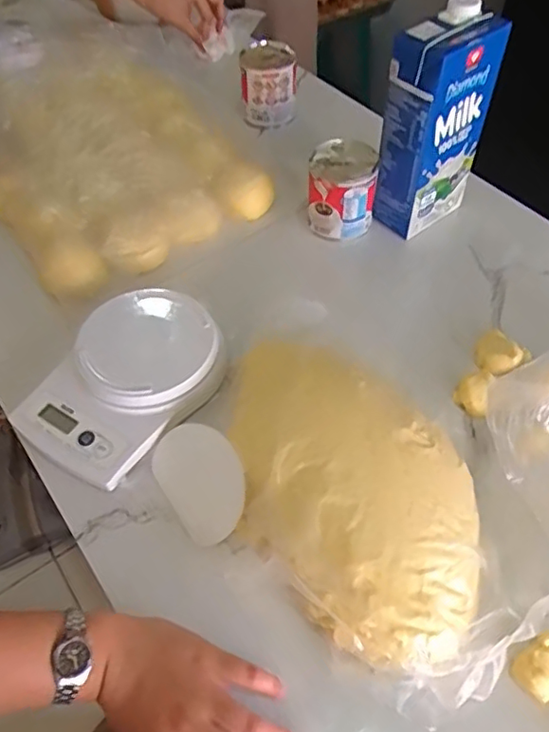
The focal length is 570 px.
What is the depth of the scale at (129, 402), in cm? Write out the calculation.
Edge pixels: (48, 458), (202, 304)
True span ≈ 19.5 cm
Apparent span = √((202 - 48)² + (458 - 304)²) = 218 px
Depth = focal length · true span / apparent span = 570 · 19.5 / 218 = 51.0 cm
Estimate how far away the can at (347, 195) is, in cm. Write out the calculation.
Edge pixels: (343, 138), (343, 240)
True span ≈ 10.9 cm
Apparent span = 240 - 138 = 102 px
Depth = focal length · true span / apparent span = 570 · 10.9 / 102 = 60.9 cm
